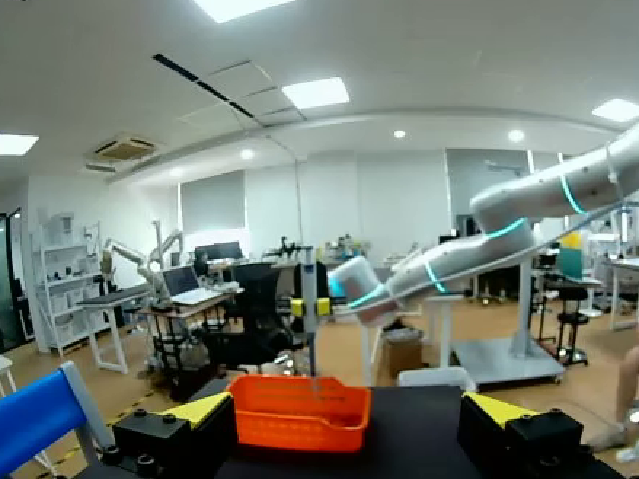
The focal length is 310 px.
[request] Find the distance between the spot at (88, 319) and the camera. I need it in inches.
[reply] Around 101.1 in.
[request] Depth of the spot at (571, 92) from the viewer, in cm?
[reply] It's 224.5 cm away.
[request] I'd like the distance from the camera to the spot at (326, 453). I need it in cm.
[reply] Roughly 45.2 cm.
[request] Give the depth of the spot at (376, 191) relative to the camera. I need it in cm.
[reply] 510.8 cm, roughly.
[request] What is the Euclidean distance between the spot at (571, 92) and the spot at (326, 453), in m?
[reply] roughly 3.831 m
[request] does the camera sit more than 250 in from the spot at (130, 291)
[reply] no
